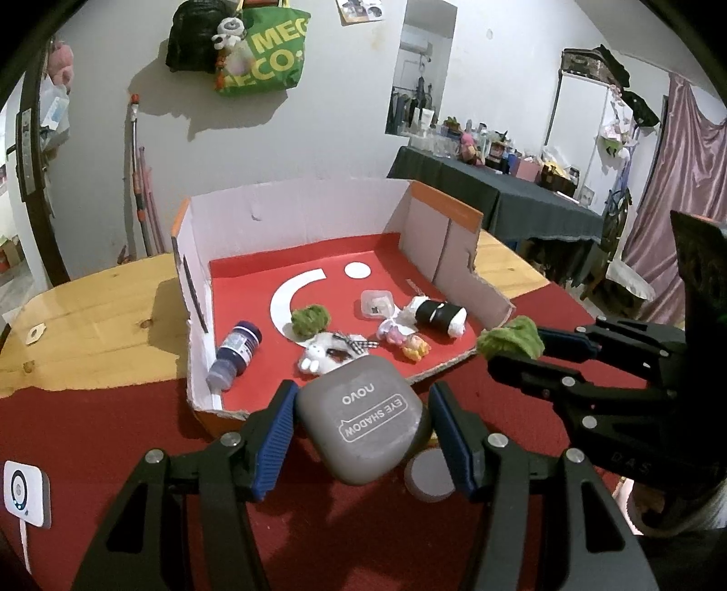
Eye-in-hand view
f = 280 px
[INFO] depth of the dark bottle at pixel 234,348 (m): 0.20
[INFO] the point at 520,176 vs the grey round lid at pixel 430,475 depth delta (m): 1.05
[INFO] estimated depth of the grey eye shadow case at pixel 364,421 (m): 0.10
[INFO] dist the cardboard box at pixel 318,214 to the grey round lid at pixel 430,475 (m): 0.29
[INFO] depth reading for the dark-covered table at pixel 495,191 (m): 0.77
